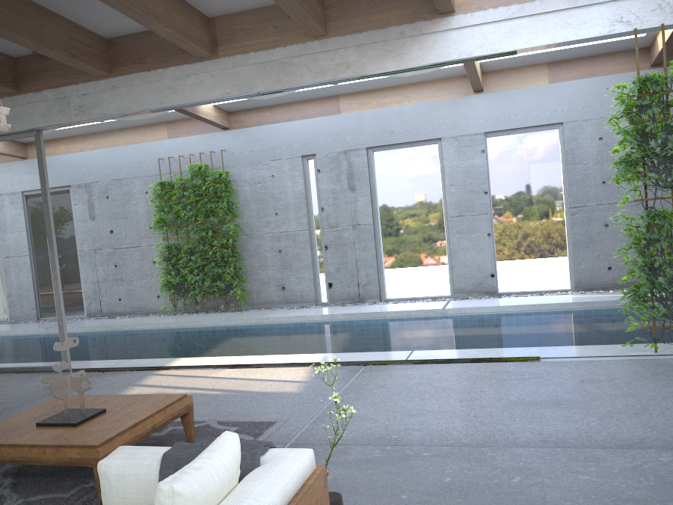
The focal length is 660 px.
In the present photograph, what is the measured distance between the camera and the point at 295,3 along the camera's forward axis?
539 centimetres

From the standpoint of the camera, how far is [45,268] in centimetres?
748

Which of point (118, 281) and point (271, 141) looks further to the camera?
point (118, 281)

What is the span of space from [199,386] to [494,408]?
2822 mm

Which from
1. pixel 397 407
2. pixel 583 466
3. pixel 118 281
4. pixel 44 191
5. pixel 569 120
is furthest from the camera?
pixel 118 281

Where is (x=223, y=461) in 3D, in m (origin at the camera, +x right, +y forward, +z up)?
(-0.41, 2.37, -0.75)

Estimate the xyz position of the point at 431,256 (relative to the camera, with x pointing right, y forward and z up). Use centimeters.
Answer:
(150, 1046, -7)

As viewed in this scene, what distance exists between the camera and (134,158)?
462 inches

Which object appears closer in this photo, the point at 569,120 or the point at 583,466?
the point at 583,466

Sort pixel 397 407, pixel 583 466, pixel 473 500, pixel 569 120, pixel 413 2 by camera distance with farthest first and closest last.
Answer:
pixel 569 120 → pixel 413 2 → pixel 397 407 → pixel 583 466 → pixel 473 500

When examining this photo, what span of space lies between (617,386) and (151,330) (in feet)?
24.5

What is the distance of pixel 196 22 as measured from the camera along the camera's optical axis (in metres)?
6.23

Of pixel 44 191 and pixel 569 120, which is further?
pixel 569 120

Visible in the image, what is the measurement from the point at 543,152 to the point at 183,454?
329 inches

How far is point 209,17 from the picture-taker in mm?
6502

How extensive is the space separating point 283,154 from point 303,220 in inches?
44.7

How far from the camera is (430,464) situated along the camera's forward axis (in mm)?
3795

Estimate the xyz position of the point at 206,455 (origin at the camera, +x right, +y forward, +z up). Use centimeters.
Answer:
(-47, 237, -73)

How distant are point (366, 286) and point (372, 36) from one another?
529 centimetres

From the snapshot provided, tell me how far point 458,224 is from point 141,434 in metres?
7.18

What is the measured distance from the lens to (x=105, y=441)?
143 inches

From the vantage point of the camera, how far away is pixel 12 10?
557cm

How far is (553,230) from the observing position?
993cm
